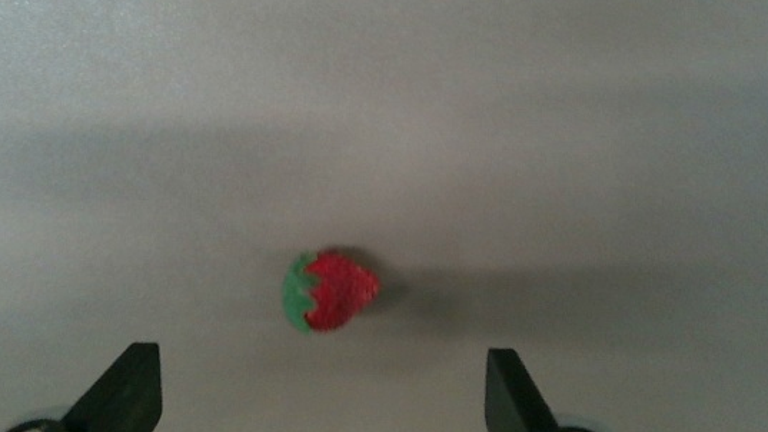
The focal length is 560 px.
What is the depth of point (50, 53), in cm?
21.1
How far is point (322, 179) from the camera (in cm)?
21.6
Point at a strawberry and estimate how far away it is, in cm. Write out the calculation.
Pixel: (328, 288)
Opposite edges: (304, 331), (347, 257)
Apparent size = sqrt((347 - 304)^2 + (331 - 257)^2) = 86 px
Real size: about 3.2 cm
Distance from the camera = focal length * real size / apparent size = 560 * 3.2 / 86 = 20.8 cm
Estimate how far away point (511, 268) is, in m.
0.220
